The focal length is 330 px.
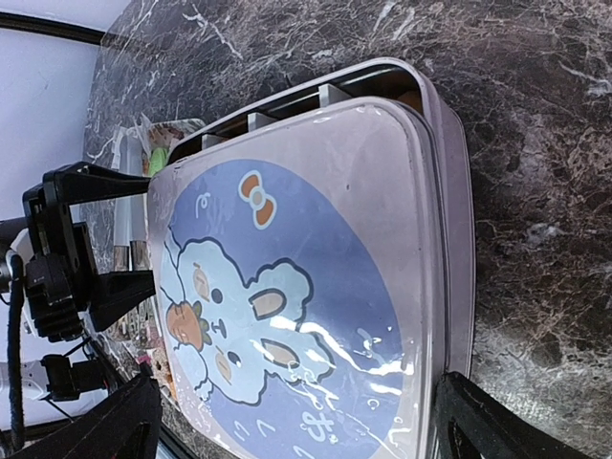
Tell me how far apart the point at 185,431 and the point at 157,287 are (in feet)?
0.825

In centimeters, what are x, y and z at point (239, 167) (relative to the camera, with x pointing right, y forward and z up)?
(-2.4, 13.6, 2.6)

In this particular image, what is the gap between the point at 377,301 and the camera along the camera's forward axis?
0.321ft

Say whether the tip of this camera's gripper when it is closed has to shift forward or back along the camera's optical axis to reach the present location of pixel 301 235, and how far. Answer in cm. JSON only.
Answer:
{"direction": "forward", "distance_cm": 2.2}

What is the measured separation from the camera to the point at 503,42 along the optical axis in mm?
120

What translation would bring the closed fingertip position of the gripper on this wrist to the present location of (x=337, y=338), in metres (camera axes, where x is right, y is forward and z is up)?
(0.013, 0.016, 0.015)

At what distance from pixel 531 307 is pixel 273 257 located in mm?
118

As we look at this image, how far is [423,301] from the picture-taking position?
8.9 cm

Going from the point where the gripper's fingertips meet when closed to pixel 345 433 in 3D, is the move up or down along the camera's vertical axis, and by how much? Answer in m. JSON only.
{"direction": "down", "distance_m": 0.026}

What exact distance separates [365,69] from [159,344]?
318 mm

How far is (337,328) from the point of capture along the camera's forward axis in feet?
0.357

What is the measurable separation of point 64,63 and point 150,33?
0.425 m

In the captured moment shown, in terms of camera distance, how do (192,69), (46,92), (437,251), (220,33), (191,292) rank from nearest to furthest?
(437,251) → (191,292) → (220,33) → (192,69) → (46,92)

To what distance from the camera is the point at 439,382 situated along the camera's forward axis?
0.311 feet

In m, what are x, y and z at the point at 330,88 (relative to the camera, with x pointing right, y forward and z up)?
(0.014, 0.129, 0.060)

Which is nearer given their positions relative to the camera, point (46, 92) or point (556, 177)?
point (556, 177)

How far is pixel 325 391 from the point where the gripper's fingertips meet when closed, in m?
0.024

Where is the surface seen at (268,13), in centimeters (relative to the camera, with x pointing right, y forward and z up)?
(-2.3, 22.6, 17.5)

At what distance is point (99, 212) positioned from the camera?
1.678 feet

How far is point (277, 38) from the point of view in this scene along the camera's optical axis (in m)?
0.218

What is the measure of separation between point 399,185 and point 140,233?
0.304 meters

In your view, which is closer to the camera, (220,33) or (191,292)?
(191,292)

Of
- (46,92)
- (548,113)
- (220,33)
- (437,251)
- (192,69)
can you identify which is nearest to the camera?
(437,251)

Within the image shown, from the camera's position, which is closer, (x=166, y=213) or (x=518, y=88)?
(x=518, y=88)

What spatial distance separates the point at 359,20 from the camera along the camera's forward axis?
173 millimetres

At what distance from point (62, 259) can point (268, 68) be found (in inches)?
7.87

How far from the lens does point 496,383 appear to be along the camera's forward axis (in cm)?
12.8
